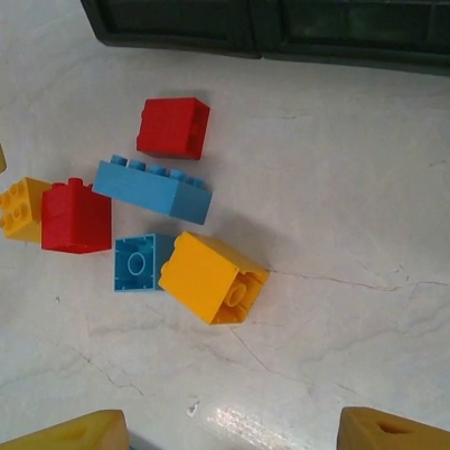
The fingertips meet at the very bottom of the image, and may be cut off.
<question>Which direction, left or right, aligns the end effector with the blue brick at (x=176, y=194)?</question>
<answer>left</answer>
<question>teleop check: sideways distance from claw to the yellow brick at (x=208, y=274)? Report lengths in centimeters.</question>
<answer>1.0 centimeters to the left</answer>
<question>What distance separates the blue brick at (x=176, y=194) from the camera? Report lengths in centimeters.</question>
<answer>22.7 centimeters</answer>
